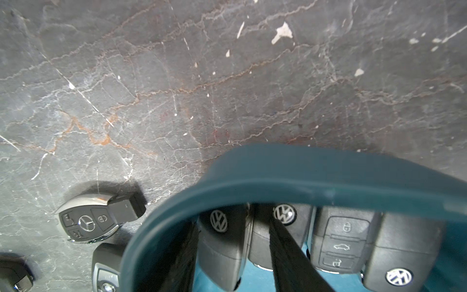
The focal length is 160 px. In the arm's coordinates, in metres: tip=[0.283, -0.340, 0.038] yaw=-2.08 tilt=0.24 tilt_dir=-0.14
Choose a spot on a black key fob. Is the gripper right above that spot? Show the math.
Black key fob: at (218, 240)
Going straight down, the gripper lands at: (233, 232)
Error right in the picture ≈ -0.008 m
Error up in the picture ≈ -0.004 m
Picture right, in the arm's axes = (cos(yaw), sin(yaw)) = (cos(-2.08), sin(-2.08)) = (-0.487, -0.873)
Picture up, in the arm's axes = (-sin(yaw), cos(yaw)) = (0.873, -0.487)
Move = error right × picture right + error up × picture up = -0.008 × (-0.487, -0.873) + (-0.004) × (0.873, -0.487) = (0.000, 0.009) m
New position = tip + move = (0.283, -0.340) + (0.000, 0.009) = (0.283, -0.331) m
Length of the move = √(0.000² + 0.009²) = 0.009 m
Lined up (within 0.02 m)? 0.009 < 0.02, so yes
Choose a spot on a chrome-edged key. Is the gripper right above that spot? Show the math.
Chrome-edged key: at (86, 224)
Going straight down, the gripper lands at: (233, 232)
Error right in the picture ≈ -0.108 m
Error up in the picture ≈ -0.013 m, ignoring height (the point only appears above the landing spot because of the viewpoint)
Picture right, in the arm's axes = (cos(yaw), sin(yaw)) = (cos(-2.08), sin(-2.08)) = (-0.487, -0.873)
Picture up, in the arm's axes = (-sin(yaw), cos(yaw)) = (0.873, -0.487)
Move = error right × picture right + error up × picture up = -0.108 × (-0.487, -0.873) + (-0.013) × (0.873, -0.487) = (0.041, 0.101) m
New position = tip + move = (0.283, -0.340) + (0.041, 0.101) = (0.324, -0.239) m
Length of the move = √(0.041² + 0.101²) = 0.109 m
Lined up (within 0.02 m)? 0.109 ≥ 0.02, so no
